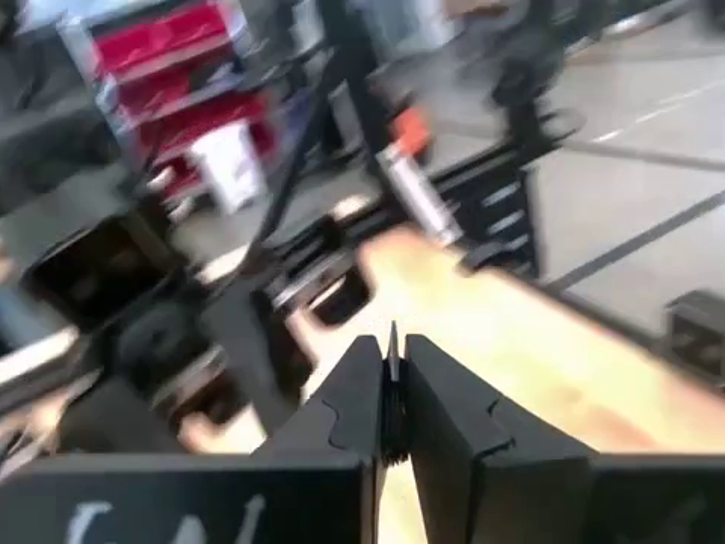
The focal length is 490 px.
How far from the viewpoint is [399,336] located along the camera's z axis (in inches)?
18.20

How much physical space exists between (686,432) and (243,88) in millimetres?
3786

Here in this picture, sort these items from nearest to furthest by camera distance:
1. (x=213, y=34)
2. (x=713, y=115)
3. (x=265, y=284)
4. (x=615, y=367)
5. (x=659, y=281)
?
1. (x=265, y=284)
2. (x=615, y=367)
3. (x=659, y=281)
4. (x=713, y=115)
5. (x=213, y=34)

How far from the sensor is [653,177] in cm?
234.9

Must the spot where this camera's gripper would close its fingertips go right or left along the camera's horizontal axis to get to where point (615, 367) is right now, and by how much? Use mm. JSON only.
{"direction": "right", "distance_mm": 173}

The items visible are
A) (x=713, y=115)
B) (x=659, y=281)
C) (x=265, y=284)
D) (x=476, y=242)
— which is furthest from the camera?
(x=713, y=115)

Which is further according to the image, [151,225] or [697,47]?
[697,47]

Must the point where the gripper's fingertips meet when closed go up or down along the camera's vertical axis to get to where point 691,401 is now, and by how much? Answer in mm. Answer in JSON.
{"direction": "down", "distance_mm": 61}

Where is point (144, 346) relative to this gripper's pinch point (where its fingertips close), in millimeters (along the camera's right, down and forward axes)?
(-96, 10, 87)

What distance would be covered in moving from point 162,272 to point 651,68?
4.53 m

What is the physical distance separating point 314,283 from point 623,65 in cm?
473.5

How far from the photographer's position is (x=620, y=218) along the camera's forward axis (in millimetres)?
2138

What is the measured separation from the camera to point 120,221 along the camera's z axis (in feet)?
0.62

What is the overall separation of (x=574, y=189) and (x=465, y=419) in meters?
2.68

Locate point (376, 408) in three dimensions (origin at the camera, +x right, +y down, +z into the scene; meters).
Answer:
(0.002, 0.020, 0.071)

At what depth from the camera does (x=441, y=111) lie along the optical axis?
394.8cm

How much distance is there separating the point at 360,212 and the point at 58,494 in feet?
2.23

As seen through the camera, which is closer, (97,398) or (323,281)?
(97,398)

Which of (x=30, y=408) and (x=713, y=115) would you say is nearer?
(x=30, y=408)

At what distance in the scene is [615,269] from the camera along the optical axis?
6.011 feet

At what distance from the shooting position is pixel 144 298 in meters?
0.21

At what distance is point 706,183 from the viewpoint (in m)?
2.17

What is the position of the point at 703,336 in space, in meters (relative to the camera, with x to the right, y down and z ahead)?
(0.202, 0.038, 0.293)

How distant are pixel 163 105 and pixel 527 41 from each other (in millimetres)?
3472

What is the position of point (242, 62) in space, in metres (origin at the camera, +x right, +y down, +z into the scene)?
(-0.888, -1.545, 3.592)

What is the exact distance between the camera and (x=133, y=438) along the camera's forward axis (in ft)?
0.58

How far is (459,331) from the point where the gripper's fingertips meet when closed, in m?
0.34
